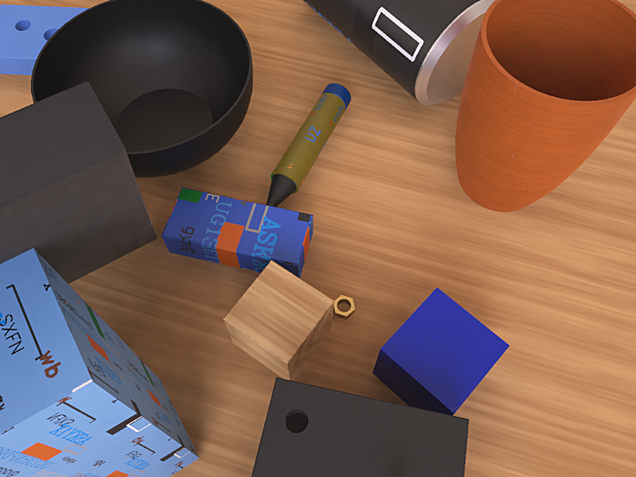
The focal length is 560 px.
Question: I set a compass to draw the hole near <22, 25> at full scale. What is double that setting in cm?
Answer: 0.9 cm

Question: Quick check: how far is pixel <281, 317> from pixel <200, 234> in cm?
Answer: 6.4 cm

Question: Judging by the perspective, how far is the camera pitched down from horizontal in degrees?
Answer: 62 deg

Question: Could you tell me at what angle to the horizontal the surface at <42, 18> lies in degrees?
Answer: 0 deg

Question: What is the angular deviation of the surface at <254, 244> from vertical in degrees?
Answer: 90 deg

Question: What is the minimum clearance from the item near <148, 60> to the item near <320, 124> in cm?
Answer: 2.7 cm

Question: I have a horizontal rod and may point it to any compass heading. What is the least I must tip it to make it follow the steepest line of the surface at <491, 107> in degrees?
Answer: 89 deg

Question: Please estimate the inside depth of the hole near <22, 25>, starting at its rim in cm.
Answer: 0.6 cm

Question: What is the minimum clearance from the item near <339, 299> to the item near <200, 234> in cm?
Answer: 2.1 cm

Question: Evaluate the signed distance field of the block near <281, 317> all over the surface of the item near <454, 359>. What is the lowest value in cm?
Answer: 2.8 cm

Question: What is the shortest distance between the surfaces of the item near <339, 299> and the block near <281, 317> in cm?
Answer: 0.5 cm

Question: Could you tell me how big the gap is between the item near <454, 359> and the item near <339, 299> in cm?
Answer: 2.5 cm

